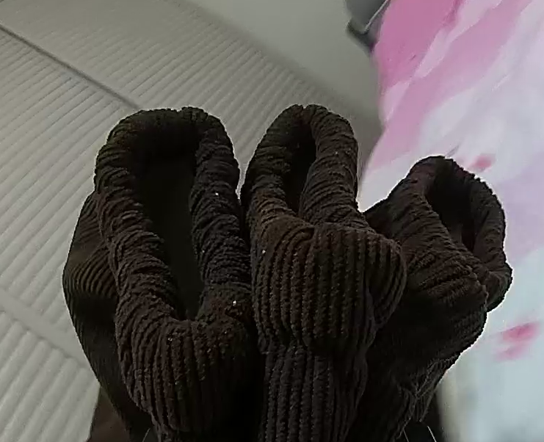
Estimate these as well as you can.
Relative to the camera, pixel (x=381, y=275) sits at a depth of 0.07m.
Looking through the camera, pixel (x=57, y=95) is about 1.52m away.
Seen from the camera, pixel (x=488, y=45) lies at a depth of 0.75m.
